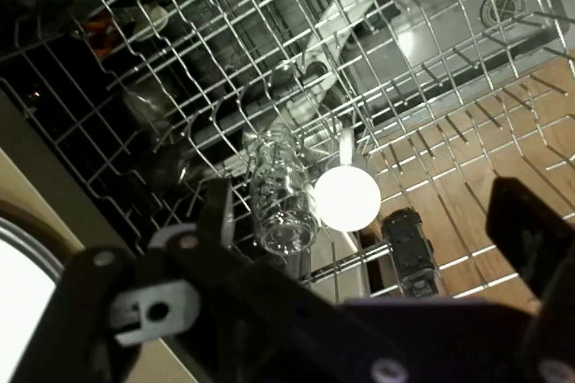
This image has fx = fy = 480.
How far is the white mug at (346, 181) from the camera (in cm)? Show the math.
Real size ~ 7.0 cm
Edge pixels: (313, 197), (366, 172)
Size in the image = sqrt((366 - 313)**2 + (197 - 172)**2) = 59 px
Distance = focal length * real size / size in the image = 480 * 7.0 / 59 = 56.9 cm
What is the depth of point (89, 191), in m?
0.53
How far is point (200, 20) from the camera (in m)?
0.61
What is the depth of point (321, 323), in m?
0.08
